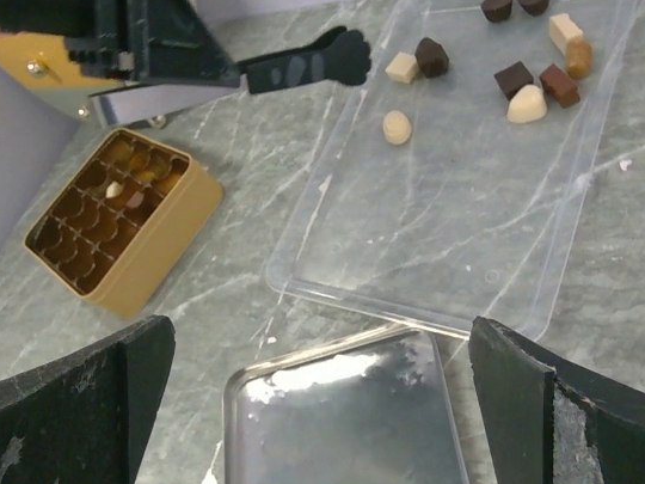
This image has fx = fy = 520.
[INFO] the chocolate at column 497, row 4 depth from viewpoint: 50.7 cm
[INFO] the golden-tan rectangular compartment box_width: 18.3 cm
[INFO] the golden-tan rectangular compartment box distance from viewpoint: 54.6 cm
